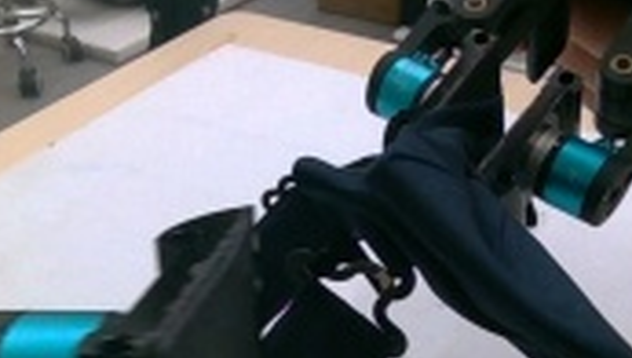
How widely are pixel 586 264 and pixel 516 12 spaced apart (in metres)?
0.270

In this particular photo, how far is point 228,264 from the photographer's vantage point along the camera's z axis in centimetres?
9.2

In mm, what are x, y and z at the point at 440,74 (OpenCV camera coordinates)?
(28, -23, 177)

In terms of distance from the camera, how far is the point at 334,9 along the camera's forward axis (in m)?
2.532

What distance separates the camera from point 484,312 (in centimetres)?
11.5

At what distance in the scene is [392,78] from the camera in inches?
7.07

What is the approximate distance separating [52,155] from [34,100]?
1593mm

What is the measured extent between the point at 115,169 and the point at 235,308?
42.9 cm

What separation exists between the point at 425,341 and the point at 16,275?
0.211 meters

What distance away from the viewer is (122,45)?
220.0 centimetres

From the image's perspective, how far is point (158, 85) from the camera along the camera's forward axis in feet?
1.992

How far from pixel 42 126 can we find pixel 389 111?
1.528 ft

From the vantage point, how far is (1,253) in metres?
0.437

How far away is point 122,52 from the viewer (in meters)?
2.184

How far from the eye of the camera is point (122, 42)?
2.215 meters

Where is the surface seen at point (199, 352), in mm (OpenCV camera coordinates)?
(-12, 18, 82)

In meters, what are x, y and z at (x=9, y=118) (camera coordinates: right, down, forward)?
(-0.700, -0.136, 1.941)
